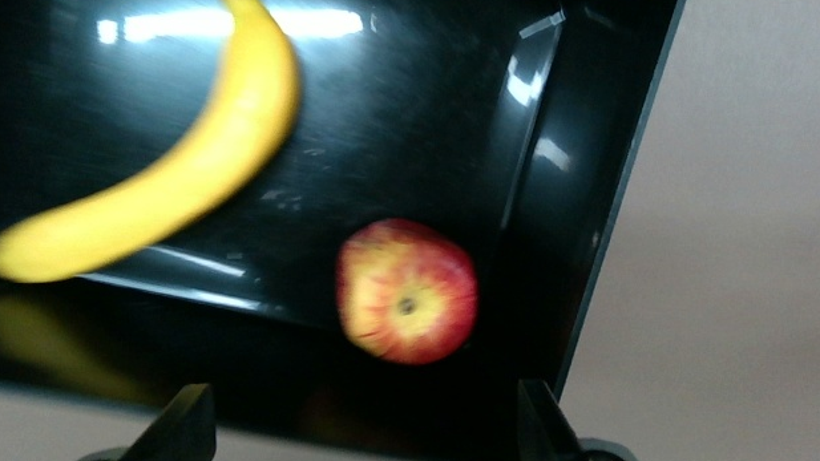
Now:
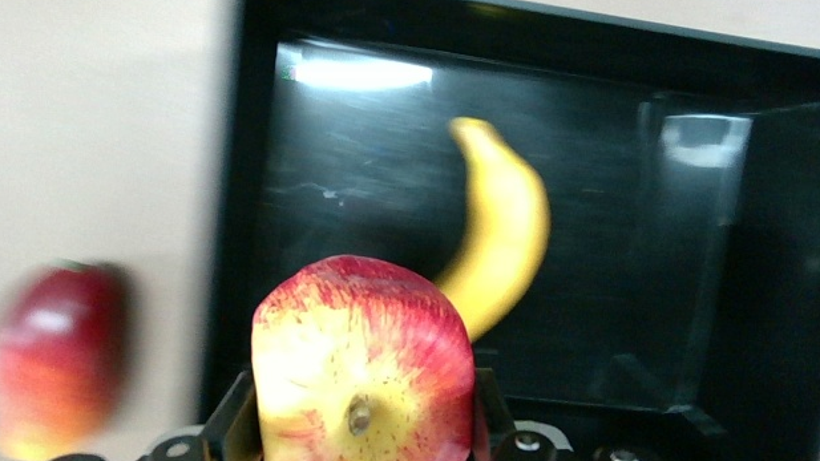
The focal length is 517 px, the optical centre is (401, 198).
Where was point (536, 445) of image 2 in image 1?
on the gripper
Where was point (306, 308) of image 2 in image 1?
moved
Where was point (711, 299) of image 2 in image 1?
[518, 224]
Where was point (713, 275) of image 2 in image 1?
[521, 197]
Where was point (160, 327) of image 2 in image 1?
out of view
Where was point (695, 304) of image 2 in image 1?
[502, 230]
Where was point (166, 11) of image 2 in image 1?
out of view
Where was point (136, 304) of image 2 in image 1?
out of view
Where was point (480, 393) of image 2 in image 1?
on the gripper
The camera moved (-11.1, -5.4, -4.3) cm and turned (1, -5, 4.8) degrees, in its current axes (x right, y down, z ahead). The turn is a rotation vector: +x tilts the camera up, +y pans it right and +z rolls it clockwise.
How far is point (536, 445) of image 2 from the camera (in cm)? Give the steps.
Match in image 1: it moves with the camera, so can't triangulate
Depth ≈ 11.0 cm
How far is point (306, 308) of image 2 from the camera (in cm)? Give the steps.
Match in image 1: it moved, so can't triangulate
Depth ≈ 14.3 cm
